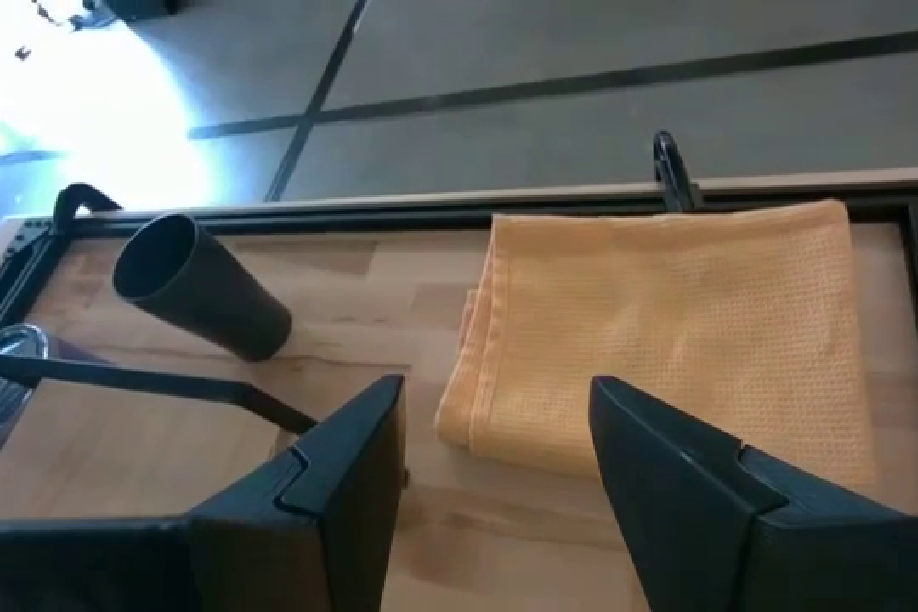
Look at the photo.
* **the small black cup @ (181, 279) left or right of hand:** left
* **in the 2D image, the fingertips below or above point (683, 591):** above
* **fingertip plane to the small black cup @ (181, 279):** 28 cm
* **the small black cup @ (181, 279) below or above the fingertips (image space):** above
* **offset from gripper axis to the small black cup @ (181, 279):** left 21 cm; down 6 cm
